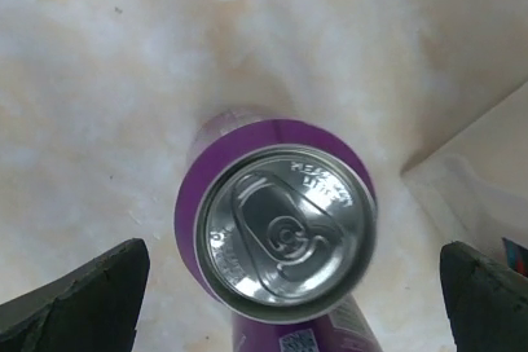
Q1. What distance along the pointing axis separates the jaws from the upright purple can located at [282, 221], in metres? Format: JSON
A1. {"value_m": 0.006}

Q2. Relative to the gripper, how far over to the left or right is the upright purple can located at [282, 221], in metres? Format: JSON Count right as positive.
A2. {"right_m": -0.003}

